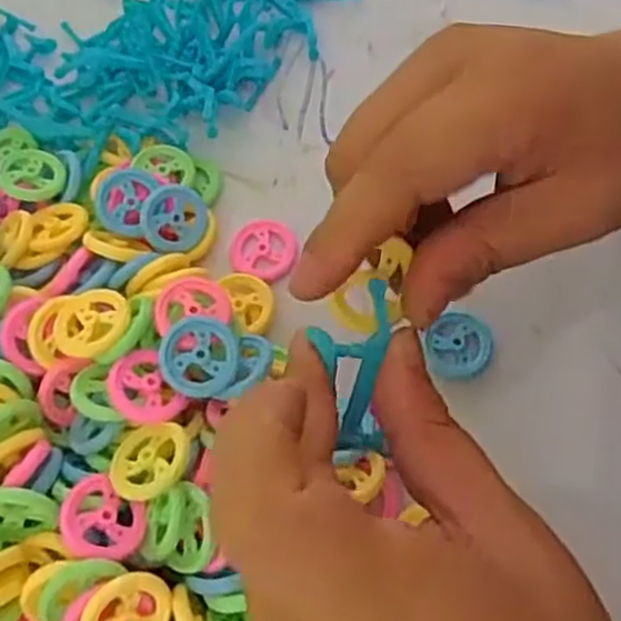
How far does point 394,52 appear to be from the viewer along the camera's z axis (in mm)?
378

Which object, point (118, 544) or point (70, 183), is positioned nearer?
point (118, 544)

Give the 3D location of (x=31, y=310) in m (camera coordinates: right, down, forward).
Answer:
(-0.110, -0.001, 0.306)

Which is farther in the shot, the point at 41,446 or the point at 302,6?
the point at 302,6

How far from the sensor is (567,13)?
385 mm

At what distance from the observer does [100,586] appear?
265mm

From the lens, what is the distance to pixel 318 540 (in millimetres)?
160

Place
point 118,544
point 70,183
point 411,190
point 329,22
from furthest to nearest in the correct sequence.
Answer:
point 329,22 → point 70,183 → point 118,544 → point 411,190

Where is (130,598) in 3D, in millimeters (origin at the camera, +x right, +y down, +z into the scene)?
(-59, 93, 266)

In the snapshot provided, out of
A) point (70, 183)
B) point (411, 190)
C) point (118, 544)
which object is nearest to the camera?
point (411, 190)

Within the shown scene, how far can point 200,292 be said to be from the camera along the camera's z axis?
0.31m

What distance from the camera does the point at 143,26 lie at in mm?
381

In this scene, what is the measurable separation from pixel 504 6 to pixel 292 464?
31.9 cm

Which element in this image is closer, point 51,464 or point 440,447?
point 440,447

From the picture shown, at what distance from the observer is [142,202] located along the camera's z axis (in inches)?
12.92

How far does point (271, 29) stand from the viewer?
377 millimetres

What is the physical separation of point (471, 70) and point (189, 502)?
0.18 metres

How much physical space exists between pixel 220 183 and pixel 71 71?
3.72 inches

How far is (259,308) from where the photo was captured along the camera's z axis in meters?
0.33

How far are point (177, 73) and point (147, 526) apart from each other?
0.21m

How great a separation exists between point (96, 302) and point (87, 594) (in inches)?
4.07

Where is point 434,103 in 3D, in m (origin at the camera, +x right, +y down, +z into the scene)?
(0.034, -0.056, 0.200)

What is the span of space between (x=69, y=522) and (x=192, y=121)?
0.610 feet
